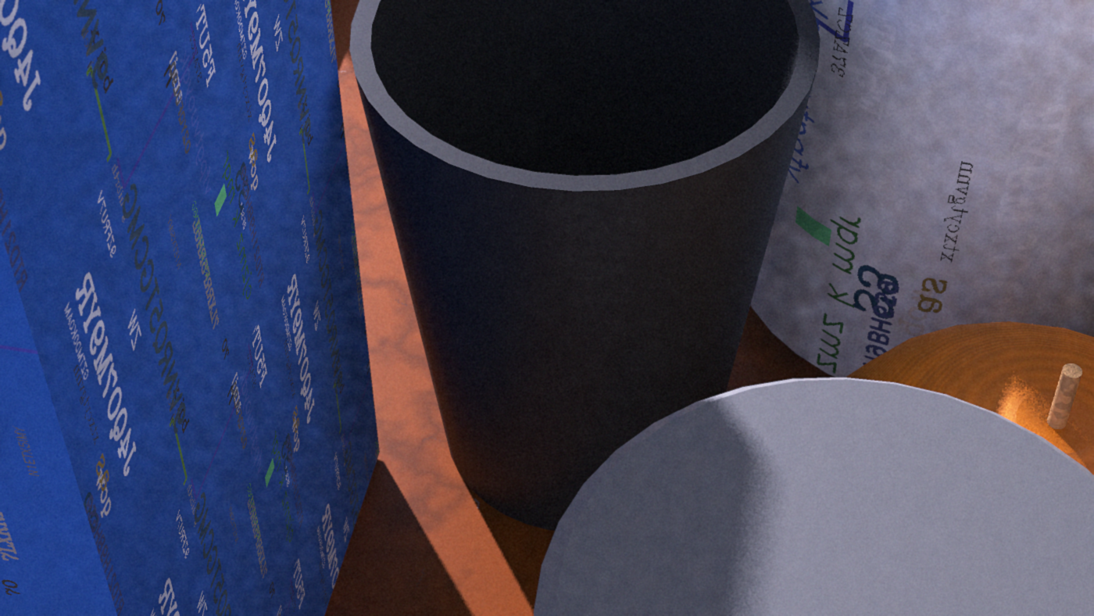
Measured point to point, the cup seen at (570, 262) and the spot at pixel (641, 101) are 2.4 in apart.
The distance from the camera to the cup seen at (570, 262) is 10.0 in.
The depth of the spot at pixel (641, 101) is 12.1 in.
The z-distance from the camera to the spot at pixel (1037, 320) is 12.2 in.
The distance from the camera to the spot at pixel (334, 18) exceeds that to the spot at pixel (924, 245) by 4.5 in.
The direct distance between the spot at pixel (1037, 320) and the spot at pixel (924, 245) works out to 1.1 in.
